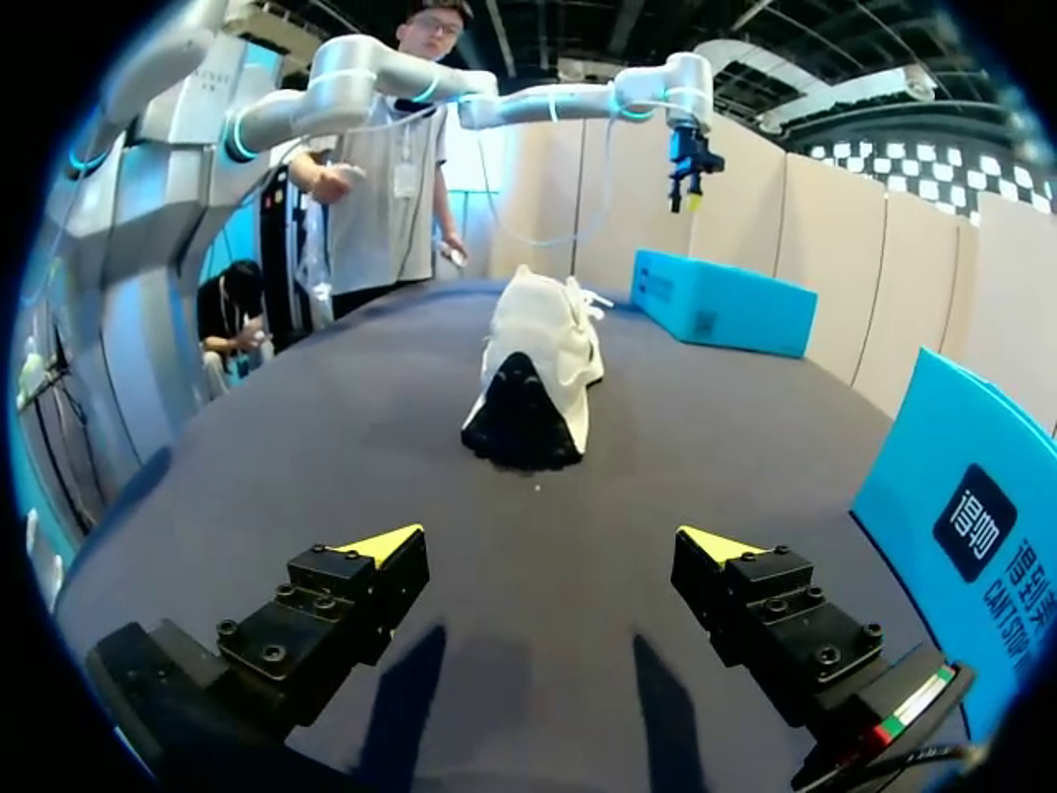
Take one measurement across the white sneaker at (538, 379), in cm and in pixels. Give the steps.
Real span ~ 12.7 cm
Endpoints: (516, 466), (563, 282)
Apparent span = sqrt((563 - 516)**2 + (466 - 282)**2) = 190 px
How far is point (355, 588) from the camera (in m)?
0.067
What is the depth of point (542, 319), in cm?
20.5
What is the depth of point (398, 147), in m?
0.686
